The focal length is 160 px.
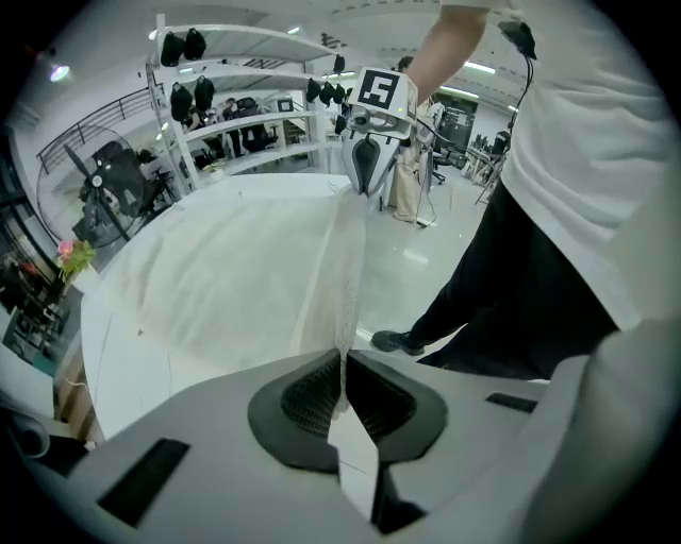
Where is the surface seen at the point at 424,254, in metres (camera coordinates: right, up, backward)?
(0.726, 0.155, -1.326)

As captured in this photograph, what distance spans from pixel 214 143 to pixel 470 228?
3.689 meters

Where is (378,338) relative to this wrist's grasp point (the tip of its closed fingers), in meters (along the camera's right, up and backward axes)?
(0.188, -0.304, -0.706)

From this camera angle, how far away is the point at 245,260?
0.195 meters

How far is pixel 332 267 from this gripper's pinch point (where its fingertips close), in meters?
0.086

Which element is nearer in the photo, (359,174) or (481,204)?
(359,174)

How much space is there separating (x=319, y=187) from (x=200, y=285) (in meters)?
0.315

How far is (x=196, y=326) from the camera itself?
13.3 centimetres

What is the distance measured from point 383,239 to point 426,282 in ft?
1.798

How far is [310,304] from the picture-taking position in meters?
0.153

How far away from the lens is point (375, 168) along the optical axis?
0.760 feet

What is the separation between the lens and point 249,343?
0.127 meters

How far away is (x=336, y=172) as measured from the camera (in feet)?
5.138

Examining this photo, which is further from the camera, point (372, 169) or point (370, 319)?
point (370, 319)

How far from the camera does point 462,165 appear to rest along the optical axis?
3302 millimetres

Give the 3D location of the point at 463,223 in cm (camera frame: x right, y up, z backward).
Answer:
(152.0, 60.7, -168.9)

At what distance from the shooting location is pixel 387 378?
71 millimetres

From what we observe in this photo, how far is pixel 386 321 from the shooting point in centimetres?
93.9

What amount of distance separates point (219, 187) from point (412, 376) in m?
0.679

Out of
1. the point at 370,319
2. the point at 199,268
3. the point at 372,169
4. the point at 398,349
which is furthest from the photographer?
the point at 370,319

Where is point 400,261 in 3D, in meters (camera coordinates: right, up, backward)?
(0.479, 0.082, -1.265)

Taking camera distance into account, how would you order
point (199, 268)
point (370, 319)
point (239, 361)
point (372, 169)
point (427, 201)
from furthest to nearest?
point (427, 201) → point (370, 319) → point (372, 169) → point (199, 268) → point (239, 361)

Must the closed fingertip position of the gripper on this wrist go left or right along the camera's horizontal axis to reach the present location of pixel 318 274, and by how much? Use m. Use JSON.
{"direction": "left", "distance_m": 0.034}

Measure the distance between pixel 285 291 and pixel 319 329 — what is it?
60 millimetres

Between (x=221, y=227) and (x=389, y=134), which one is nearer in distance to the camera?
(x=389, y=134)

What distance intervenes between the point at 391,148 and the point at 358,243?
0.174 meters

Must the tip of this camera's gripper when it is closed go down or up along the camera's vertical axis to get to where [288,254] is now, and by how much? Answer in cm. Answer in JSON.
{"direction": "up", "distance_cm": 7.6}
